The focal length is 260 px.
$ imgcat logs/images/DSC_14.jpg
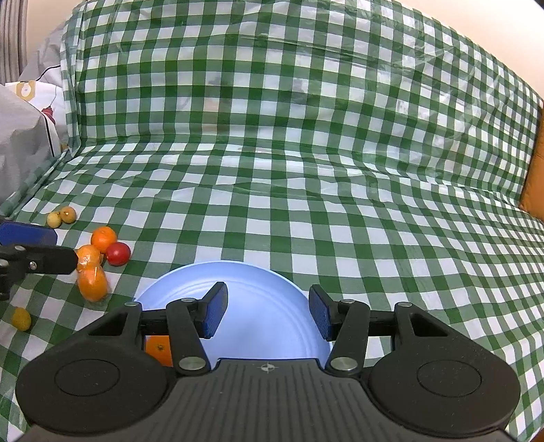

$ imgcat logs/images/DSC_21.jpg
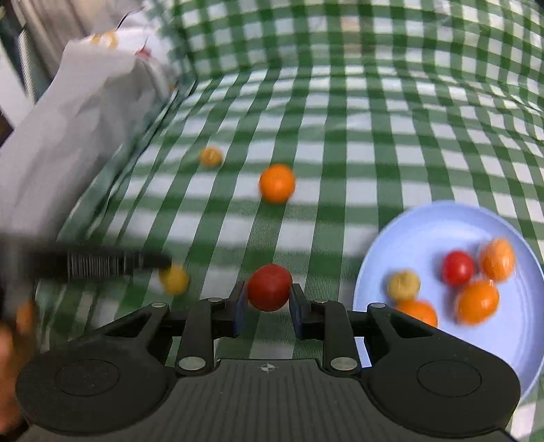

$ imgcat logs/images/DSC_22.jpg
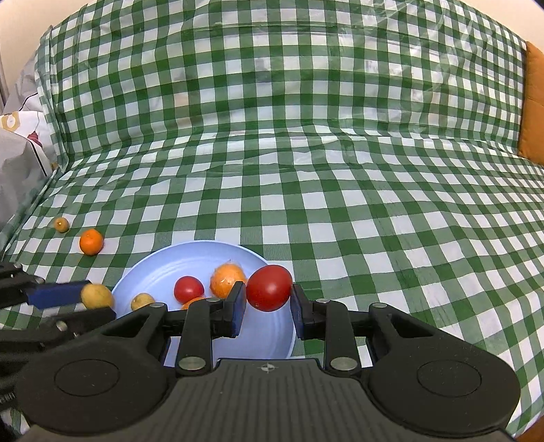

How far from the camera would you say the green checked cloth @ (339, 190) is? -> Along the camera's viewing axis, the green checked cloth @ (339, 190) is 0.382 metres out.
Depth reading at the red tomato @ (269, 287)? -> From where the picture was taken, the red tomato @ (269, 287) is about 0.137 metres away.
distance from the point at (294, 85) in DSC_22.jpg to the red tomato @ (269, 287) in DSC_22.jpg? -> Going straight from the point at (294, 85) in DSC_22.jpg to the red tomato @ (269, 287) in DSC_22.jpg covers 0.488 metres.
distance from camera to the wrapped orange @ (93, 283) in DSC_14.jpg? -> The distance between the camera and the wrapped orange @ (93, 283) in DSC_14.jpg comes out to 0.220 metres.
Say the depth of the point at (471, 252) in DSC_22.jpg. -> The point at (471, 252) in DSC_22.jpg appears at a camera distance of 0.283 metres.
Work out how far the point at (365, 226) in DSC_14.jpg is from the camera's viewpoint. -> The point at (365, 226) in DSC_14.jpg appears at a camera distance of 0.387 metres.
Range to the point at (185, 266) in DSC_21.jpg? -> Along the camera's viewing axis, the point at (185, 266) in DSC_21.jpg is 0.237 metres out.
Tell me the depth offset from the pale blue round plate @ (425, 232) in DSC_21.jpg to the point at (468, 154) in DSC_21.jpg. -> Measured from the camera, the point at (468, 154) in DSC_21.jpg sits behind the pale blue round plate @ (425, 232) in DSC_21.jpg by 0.045 metres.
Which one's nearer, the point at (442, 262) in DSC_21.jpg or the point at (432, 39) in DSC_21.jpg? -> From the camera's viewpoint, the closer of the point at (442, 262) in DSC_21.jpg and the point at (432, 39) in DSC_21.jpg is the point at (442, 262) in DSC_21.jpg.
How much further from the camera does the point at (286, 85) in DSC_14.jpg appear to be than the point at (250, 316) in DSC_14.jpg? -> The depth gap between the point at (250, 316) in DSC_14.jpg and the farther point at (286, 85) in DSC_14.jpg is 0.234 metres.
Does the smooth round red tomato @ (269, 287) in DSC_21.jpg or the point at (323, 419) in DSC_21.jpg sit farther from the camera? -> Depth comparison of the smooth round red tomato @ (269, 287) in DSC_21.jpg and the point at (323, 419) in DSC_21.jpg: the farther is the smooth round red tomato @ (269, 287) in DSC_21.jpg.
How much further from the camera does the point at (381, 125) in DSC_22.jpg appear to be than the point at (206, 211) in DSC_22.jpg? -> Relative to the point at (206, 211) in DSC_22.jpg, the point at (381, 125) in DSC_22.jpg is further back by 0.178 metres.
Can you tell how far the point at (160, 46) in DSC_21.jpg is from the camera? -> The depth at the point at (160, 46) in DSC_21.jpg is 0.385 metres.
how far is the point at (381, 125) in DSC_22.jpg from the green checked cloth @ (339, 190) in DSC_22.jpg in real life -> The green checked cloth @ (339, 190) in DSC_22.jpg and the point at (381, 125) in DSC_22.jpg sit about 0.281 metres from each other.
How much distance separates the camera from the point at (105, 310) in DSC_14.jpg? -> Looking through the camera, the point at (105, 310) in DSC_14.jpg is about 0.227 metres away.
